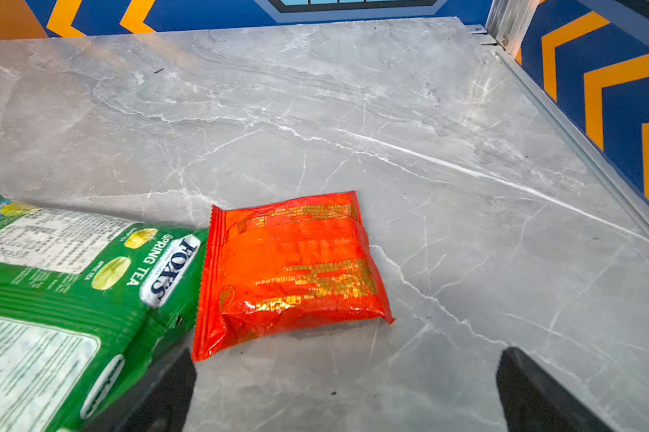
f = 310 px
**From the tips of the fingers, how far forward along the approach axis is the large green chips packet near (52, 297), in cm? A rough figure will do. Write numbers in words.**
four centimetres

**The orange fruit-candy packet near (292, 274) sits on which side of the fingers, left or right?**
left

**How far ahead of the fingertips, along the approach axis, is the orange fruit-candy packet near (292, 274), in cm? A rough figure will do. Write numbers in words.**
six centimetres

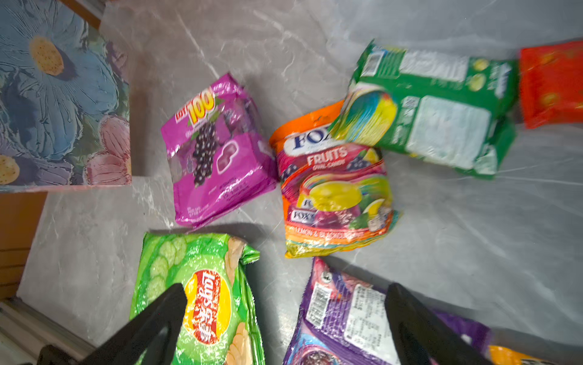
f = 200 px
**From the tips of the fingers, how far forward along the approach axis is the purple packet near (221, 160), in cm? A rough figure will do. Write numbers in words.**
sixteen centimetres

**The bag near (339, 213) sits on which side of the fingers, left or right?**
right

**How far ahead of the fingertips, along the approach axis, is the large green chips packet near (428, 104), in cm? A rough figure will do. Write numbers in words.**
fifteen centimetres

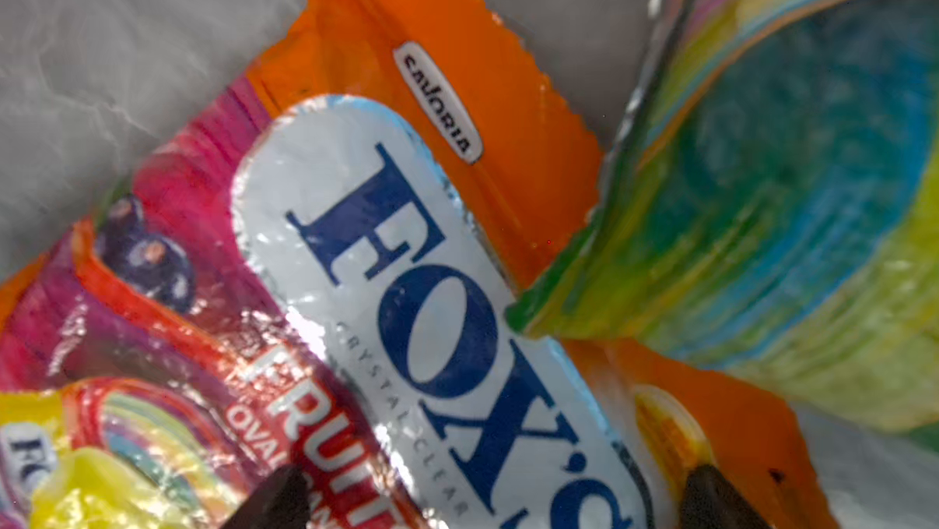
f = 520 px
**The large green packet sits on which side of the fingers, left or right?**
right

